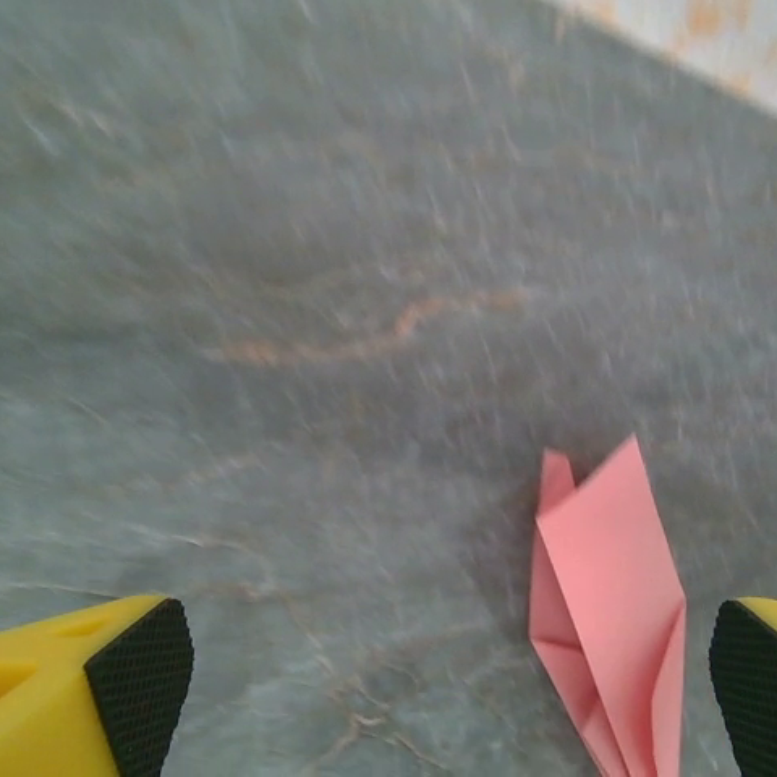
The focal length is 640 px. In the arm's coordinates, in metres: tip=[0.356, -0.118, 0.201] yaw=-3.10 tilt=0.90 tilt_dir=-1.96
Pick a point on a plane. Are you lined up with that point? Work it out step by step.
Plane: at (612, 591)
Spot straight below the gripper: (238, 618)
Offset right in the picture: about 0.186 m
Offset up in the picture: about 0.011 m
Picture right, in the arm's axes = (cos(yaw), sin(yaw)) = (cos(-3.10), sin(-3.10)) = (-0.999, -0.042)
Picture up, in the arm's axes = (-sin(yaw), cos(yaw)) = (0.042, -0.999)
Move = offset right * picture right + offset up * picture up = 0.186 * (-0.999, -0.042) + 0.011 * (0.042, -0.999) = (-0.185, -0.019) m
Target = tip + move = (0.356, -0.118) + (-0.185, -0.019) = (0.171, -0.137) m
Length of the move = sqrt((-0.185)^2 + (-0.019)^2) = 0.186 m
Lined up (within 0.02 m)? 0.186 >= 0.02, so no
